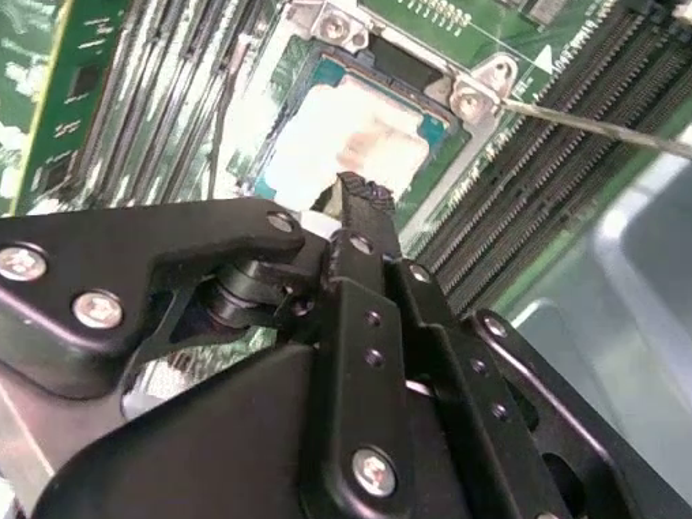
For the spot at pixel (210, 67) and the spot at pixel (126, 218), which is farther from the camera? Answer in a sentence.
That's the spot at pixel (210, 67).
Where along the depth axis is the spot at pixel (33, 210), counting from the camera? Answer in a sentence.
That's 164mm.
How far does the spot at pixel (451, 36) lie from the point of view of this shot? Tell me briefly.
158mm.
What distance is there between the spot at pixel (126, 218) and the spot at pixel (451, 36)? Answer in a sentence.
It comes to 115mm.
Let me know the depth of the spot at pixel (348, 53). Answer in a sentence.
It's about 158mm away.
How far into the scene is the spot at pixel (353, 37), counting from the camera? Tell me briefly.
Depth: 155mm.
